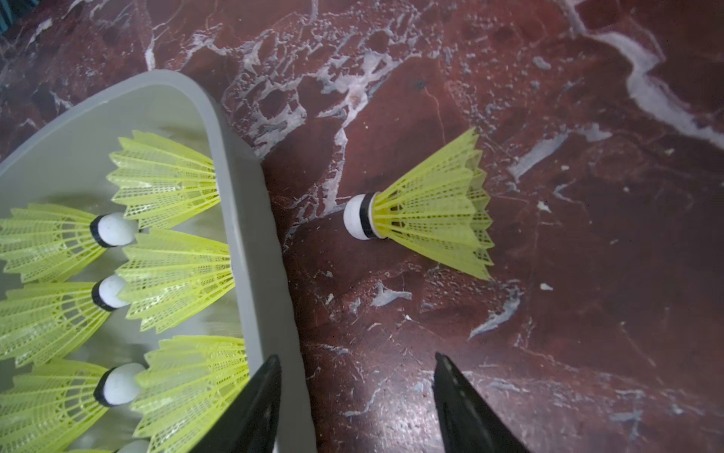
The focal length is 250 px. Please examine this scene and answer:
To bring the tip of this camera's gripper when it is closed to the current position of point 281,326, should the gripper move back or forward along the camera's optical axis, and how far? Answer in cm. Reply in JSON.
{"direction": "forward", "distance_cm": 4.3}

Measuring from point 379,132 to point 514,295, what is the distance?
12.1 cm

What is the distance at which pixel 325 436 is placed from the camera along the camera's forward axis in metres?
0.163

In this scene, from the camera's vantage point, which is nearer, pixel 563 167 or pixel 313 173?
pixel 563 167

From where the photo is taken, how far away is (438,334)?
14.9cm

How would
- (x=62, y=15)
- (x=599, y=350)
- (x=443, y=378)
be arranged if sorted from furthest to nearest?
(x=62, y=15), (x=599, y=350), (x=443, y=378)

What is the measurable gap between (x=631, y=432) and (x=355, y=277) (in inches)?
5.94

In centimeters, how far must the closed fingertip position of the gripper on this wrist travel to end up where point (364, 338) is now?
6.8

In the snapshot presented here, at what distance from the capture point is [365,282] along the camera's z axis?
6.45 inches

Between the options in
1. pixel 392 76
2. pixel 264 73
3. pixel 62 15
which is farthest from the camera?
pixel 62 15

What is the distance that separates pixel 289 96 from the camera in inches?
7.65

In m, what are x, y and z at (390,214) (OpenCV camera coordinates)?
(0.018, -0.004, 0.130)

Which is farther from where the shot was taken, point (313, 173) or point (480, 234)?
point (313, 173)

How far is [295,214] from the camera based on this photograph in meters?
0.184

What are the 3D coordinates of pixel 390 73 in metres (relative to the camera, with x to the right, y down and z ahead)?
(0.023, -0.094, 0.171)

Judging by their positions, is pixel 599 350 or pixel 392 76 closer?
pixel 599 350

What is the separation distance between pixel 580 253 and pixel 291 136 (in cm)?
19.1

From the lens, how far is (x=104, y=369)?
0.673ft

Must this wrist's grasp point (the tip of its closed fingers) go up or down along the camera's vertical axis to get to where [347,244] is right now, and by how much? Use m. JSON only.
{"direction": "up", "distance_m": 0.037}

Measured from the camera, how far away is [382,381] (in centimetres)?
15.5

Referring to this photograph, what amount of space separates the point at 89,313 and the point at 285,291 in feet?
0.564

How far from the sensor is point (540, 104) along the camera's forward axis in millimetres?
143

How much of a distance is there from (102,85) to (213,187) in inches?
8.94

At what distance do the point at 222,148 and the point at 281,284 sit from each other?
3.08 inches

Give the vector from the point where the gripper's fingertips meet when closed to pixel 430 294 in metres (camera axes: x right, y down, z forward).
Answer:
(0.044, -0.011, 0.057)

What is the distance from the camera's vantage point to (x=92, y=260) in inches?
8.87

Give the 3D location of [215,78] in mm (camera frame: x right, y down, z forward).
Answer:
(-121, -116, 219)
